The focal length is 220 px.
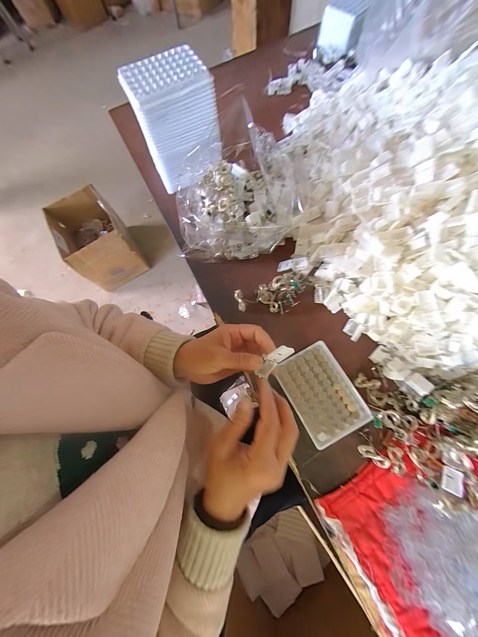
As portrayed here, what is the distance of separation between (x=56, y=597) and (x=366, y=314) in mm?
400

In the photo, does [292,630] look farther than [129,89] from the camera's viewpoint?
Yes

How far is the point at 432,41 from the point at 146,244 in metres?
1.423

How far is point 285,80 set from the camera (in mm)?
545

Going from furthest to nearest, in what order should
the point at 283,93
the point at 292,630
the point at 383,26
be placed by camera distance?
the point at 292,630 → the point at 283,93 → the point at 383,26

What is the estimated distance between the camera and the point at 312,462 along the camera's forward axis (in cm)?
30.9

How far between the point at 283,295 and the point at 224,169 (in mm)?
237

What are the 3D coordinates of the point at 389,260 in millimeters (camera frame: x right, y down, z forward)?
(207, -80, 298)

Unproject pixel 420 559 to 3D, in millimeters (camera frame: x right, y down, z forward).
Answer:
(219, 293, 262)

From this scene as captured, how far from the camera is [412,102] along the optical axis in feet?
1.123

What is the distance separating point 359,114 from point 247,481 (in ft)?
1.920

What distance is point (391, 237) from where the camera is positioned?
1.027ft

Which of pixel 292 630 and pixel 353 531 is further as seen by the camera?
pixel 292 630

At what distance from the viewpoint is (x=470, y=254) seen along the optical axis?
0.278 metres

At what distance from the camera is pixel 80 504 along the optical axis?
14.6cm

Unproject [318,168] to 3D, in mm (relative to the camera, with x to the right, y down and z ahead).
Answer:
(148, -281, 404)

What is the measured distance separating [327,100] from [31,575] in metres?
0.717

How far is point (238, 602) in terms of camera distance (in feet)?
2.294

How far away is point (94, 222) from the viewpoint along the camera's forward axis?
3.898 ft

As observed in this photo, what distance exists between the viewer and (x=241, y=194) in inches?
14.48

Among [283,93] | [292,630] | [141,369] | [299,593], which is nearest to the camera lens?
[141,369]

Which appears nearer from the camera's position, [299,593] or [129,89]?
[129,89]

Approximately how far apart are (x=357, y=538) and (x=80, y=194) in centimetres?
151.4
